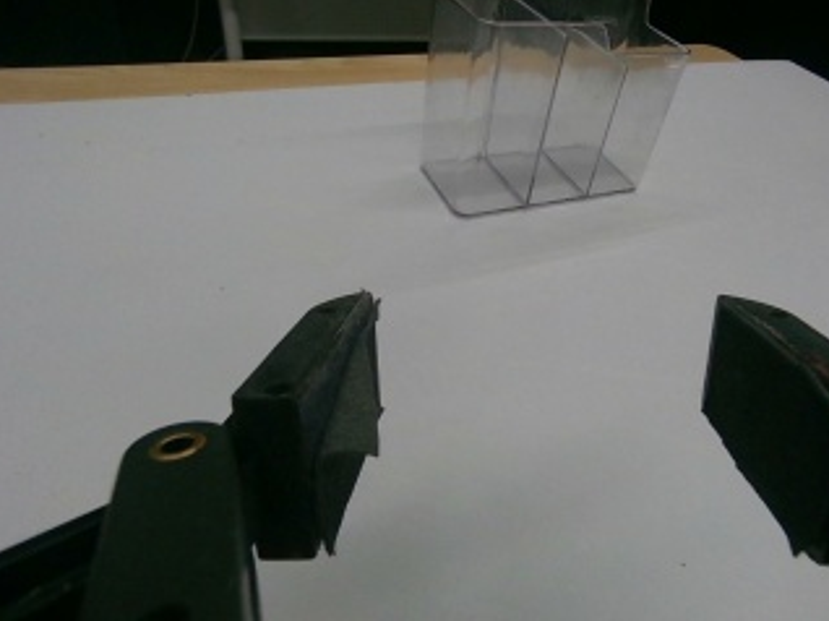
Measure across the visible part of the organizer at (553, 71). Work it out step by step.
Physical size ≈ 13.3 cm
Edge pixels: (426, 105), (668, 105)
Size in the image = 668 - 426 = 242 px
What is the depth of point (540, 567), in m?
0.178
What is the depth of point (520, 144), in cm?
28.9
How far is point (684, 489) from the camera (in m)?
0.206
